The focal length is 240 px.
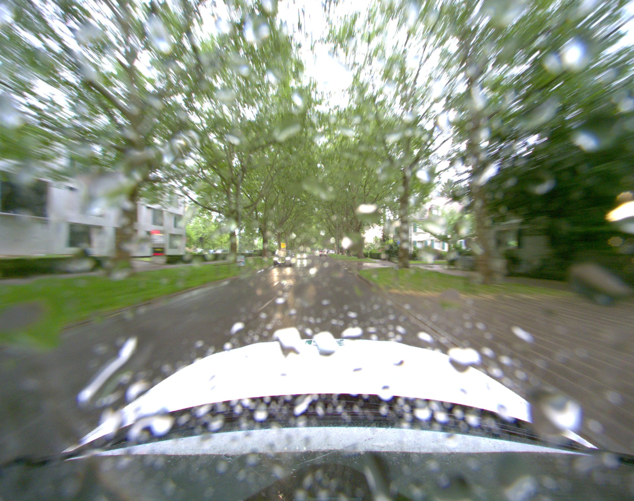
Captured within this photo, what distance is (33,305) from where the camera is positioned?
5880 mm

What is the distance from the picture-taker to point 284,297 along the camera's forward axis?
7635mm

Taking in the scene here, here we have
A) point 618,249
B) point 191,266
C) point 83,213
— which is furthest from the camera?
point 83,213

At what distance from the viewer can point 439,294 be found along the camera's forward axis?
7.72 m

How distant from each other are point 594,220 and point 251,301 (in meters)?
12.8

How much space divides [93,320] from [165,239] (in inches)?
756

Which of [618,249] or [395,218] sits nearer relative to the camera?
[618,249]

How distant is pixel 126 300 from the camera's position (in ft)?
23.0

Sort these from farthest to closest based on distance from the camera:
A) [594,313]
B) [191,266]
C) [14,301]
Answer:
[191,266], [14,301], [594,313]

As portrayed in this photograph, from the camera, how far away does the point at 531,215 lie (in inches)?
500

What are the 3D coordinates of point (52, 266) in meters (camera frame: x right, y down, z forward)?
(-14.45, 0.89, 12.75)

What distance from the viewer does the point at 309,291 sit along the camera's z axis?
8.71 m

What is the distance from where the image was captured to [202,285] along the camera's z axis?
1079cm

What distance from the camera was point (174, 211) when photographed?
39.6m

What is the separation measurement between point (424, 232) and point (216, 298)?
32.4 metres

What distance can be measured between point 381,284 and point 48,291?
35.5 ft

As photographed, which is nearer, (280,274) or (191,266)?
(280,274)

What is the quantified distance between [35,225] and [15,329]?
978 inches

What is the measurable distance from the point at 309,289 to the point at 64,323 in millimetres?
6511

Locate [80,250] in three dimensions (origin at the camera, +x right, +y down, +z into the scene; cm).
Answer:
(-2435, 14, 2393)

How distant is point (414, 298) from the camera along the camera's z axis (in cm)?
718

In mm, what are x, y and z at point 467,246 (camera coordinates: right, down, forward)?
(24732, -474, 40311)

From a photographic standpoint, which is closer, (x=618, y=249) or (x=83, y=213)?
(x=618, y=249)
